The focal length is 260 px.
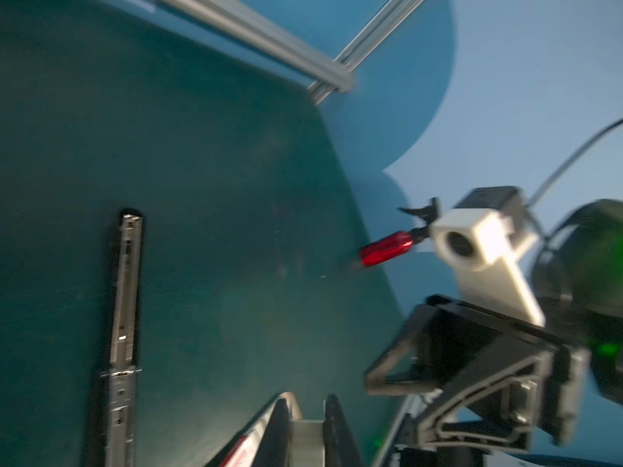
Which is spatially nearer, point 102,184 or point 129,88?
point 102,184

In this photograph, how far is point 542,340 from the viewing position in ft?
0.511

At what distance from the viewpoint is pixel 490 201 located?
0.162 metres

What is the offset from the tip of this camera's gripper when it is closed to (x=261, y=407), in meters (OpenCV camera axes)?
(-0.059, 0.142, 0.216)

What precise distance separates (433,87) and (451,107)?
53mm

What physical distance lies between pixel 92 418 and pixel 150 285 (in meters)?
0.111

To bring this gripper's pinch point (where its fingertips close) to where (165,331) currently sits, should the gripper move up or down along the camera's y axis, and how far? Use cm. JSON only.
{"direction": "down", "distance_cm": 3.8}

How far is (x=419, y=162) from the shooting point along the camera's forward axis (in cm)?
57.7

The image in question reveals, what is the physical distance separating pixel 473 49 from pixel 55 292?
0.683m

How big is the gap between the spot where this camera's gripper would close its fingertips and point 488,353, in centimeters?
12.7

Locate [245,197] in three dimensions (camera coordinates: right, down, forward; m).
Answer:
(-0.102, -0.049, 0.403)

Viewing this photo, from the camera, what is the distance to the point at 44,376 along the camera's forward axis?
0.624 ft

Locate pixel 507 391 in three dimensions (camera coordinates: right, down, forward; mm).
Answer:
(113, 86, 148)

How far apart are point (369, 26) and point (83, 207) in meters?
0.591

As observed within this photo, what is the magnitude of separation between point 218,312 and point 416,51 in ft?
1.916

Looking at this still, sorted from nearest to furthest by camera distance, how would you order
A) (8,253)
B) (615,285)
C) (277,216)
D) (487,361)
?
(487,361) < (615,285) < (8,253) < (277,216)

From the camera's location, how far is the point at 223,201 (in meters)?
0.372

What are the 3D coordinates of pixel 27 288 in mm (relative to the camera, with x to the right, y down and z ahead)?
(-226, 41, 202)

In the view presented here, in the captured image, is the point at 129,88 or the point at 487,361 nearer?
the point at 487,361

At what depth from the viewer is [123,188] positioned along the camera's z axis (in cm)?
28.1

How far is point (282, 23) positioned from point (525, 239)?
1.678 ft

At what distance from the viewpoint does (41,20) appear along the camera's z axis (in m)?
0.282

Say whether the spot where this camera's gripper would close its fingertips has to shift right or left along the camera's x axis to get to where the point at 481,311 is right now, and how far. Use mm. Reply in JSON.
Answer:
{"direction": "right", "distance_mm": 127}

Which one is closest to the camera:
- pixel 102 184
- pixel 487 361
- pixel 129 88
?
pixel 487 361

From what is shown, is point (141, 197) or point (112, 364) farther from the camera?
point (141, 197)

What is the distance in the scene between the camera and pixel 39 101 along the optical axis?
0.833ft

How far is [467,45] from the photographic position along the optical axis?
0.502 meters
